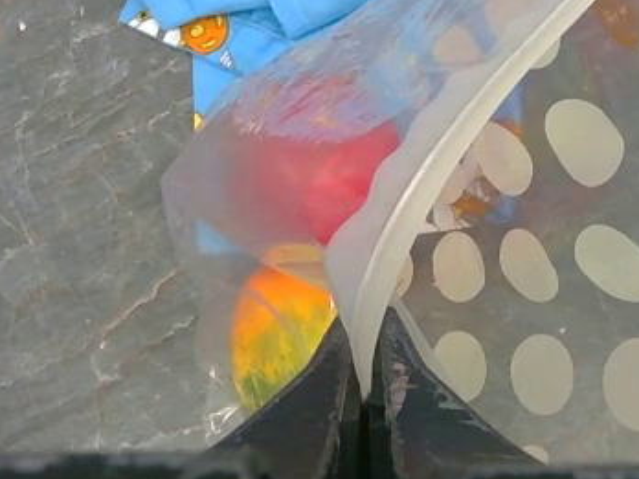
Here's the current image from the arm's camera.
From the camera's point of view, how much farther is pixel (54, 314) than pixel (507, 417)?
approx. 0.130m

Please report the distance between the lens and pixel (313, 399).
approx. 0.097m

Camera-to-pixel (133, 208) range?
approx. 0.365m

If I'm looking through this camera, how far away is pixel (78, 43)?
approx. 0.388m

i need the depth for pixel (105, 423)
approx. 0.346m

